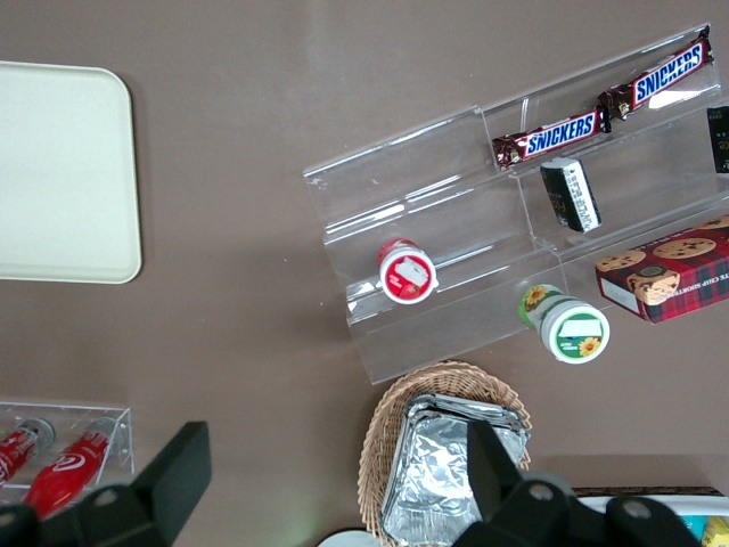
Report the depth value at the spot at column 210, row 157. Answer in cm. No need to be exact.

56 cm

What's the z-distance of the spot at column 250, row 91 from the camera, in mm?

537 mm

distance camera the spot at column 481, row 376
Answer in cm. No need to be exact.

61 cm

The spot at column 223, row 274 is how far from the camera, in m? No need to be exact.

0.59 m

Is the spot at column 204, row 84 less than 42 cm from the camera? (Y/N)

N

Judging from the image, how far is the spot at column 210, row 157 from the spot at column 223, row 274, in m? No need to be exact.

0.15 m

